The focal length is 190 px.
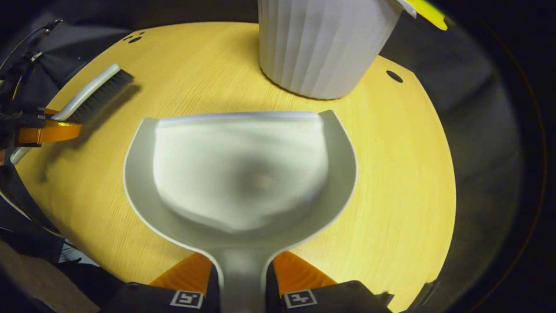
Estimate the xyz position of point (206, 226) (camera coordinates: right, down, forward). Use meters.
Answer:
(-0.063, 0.072, 0.148)

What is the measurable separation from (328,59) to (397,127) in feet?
0.647

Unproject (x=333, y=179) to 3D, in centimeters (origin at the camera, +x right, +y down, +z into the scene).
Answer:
(5.4, 2.4, 17.2)

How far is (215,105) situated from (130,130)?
0.147 meters

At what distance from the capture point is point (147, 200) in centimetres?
12.8

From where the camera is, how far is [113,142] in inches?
8.09

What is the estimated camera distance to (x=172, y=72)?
0.960 ft

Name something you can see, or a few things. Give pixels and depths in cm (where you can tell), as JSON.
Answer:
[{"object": "white ribbed garbage bin", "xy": [322, 28]}, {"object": "broom", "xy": [93, 94], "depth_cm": 15.2}, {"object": "white dustpan", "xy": [241, 178], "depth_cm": 17.5}]

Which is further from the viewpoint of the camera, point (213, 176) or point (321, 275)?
point (213, 176)

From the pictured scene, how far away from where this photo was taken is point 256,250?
113 millimetres

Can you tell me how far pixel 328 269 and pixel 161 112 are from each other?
34.2 centimetres

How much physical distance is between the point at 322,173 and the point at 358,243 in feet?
0.387

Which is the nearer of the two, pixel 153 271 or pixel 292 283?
pixel 292 283

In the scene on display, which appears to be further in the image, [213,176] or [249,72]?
[249,72]

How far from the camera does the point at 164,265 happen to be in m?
0.145

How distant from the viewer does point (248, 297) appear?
2.97 inches

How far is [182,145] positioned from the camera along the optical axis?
174mm

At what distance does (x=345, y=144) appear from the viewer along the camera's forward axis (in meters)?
0.173
